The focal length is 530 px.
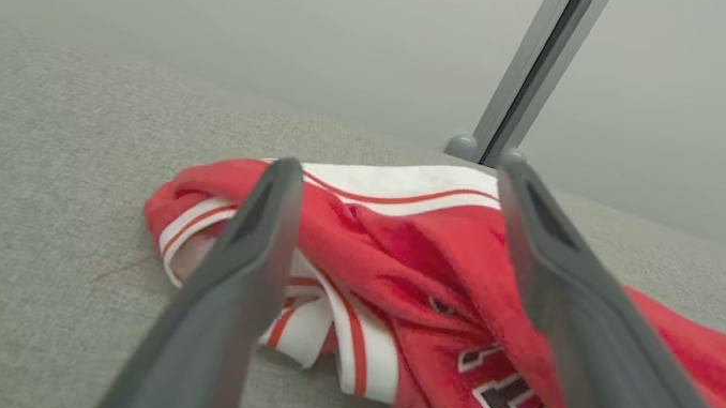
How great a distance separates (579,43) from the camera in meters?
0.603

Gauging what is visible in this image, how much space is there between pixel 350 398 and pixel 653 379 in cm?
15.5

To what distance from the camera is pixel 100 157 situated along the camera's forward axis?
0.867 feet

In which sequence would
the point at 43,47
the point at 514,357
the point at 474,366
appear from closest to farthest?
the point at 514,357 < the point at 474,366 < the point at 43,47

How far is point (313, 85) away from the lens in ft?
2.132

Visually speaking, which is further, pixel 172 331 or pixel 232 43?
pixel 232 43

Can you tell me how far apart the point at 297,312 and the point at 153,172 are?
4.63 inches

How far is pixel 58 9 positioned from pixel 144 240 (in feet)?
1.694

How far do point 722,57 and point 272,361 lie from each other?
666 mm

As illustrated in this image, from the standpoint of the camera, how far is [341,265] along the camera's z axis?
0.166 m

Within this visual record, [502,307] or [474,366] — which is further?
[474,366]

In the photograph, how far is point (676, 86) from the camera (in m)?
0.626

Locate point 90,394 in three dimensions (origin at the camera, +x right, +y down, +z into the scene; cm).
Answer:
(-8.5, 6.0, 18.1)

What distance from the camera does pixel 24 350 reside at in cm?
18.6

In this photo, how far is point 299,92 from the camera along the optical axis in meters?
0.657

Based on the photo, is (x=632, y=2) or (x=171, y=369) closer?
(x=171, y=369)

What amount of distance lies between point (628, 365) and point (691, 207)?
2.684 ft

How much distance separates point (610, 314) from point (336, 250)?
105 millimetres

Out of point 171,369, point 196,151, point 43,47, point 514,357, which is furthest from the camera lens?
point 43,47

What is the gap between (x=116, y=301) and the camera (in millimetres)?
208

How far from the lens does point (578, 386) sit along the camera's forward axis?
0.069 metres

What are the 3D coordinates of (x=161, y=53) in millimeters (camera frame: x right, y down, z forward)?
(-240, -181, 635)

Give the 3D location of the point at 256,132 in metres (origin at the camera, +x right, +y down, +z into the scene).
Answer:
(-0.064, -0.044, 0.324)
